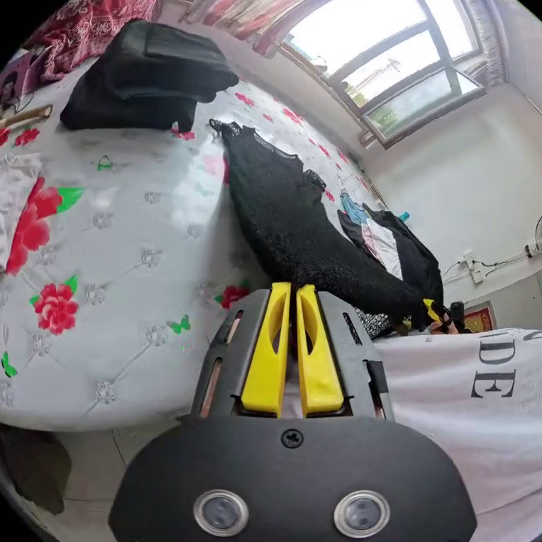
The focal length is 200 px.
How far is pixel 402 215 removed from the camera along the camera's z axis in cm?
195.2

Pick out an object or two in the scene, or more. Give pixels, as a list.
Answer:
- white flowered mattress [110,250]
- black bag [145,76]
- black lace skirt [294,221]

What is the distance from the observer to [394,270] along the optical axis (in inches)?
39.24

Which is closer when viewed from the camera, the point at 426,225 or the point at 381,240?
the point at 381,240

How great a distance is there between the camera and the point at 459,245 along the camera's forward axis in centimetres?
156.1

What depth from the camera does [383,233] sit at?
1182 millimetres

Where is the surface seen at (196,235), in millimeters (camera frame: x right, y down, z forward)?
(-187, -90, 484)

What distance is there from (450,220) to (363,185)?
1.117 meters

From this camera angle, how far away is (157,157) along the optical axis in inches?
19.33

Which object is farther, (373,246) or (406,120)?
(406,120)

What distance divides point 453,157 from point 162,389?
9.814 ft

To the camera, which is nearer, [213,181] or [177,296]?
[177,296]

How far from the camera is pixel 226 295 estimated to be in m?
0.467

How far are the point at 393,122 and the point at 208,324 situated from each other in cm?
302.7

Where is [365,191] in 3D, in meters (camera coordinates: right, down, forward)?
(1.032, -0.914, 1.973)

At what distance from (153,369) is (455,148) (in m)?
3.039

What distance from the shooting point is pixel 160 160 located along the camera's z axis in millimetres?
496

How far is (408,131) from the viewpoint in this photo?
1626 mm
